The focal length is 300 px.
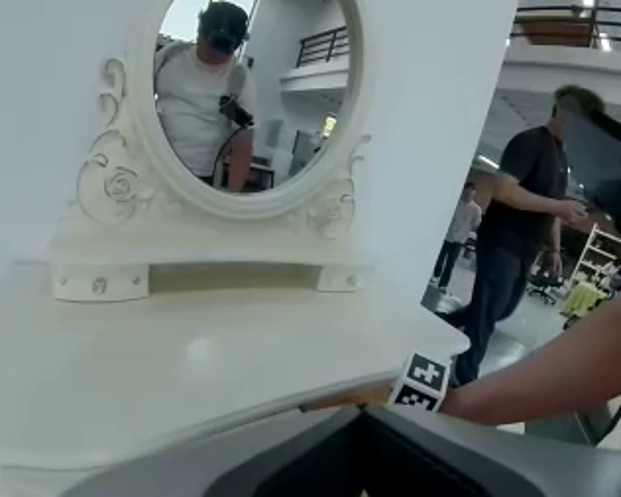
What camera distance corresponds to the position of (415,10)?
2.400ft

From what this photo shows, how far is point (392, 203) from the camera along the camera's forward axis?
3.175 feet

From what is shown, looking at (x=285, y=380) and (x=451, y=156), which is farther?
(x=451, y=156)

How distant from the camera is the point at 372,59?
2.279ft

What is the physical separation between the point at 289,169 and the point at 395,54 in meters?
0.46

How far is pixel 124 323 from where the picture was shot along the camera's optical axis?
47.7 cm

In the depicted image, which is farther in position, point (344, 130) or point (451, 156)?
point (451, 156)

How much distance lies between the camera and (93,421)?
290 millimetres

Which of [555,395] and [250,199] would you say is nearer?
[555,395]

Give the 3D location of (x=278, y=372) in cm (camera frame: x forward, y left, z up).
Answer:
(47.2, 5.7, -20.6)

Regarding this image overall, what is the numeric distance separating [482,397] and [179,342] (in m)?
0.48

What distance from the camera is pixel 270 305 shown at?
67.1cm

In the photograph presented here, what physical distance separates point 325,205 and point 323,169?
103 millimetres

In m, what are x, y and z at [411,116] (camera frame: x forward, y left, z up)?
(0.880, -0.317, 0.431)

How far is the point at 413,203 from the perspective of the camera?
1.04 meters

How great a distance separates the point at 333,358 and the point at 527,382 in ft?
1.13

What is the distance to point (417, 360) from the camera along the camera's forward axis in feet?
1.29

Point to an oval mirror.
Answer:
(250, 81)
